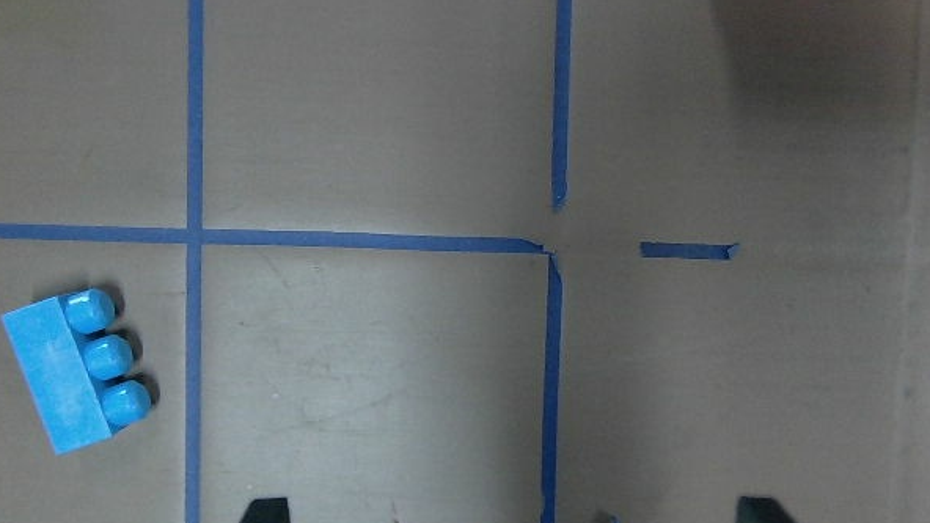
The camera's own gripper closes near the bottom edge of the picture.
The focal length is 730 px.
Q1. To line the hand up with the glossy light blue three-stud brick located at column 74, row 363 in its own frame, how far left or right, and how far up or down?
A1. Shift 25.7 centimeters to the left and 4.9 centimeters down.

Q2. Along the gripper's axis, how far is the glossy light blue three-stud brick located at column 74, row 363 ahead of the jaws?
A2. Roughly 29.1 centimeters.

